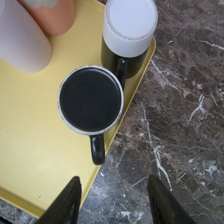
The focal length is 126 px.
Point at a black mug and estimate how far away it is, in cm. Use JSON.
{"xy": [90, 102], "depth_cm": 15.0}
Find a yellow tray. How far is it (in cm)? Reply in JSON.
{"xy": [3, 145], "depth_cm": 22.6}
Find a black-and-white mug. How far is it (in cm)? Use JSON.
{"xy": [129, 19], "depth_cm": 15.7}
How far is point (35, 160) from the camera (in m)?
0.229
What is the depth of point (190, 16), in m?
0.283
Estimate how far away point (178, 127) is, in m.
0.258
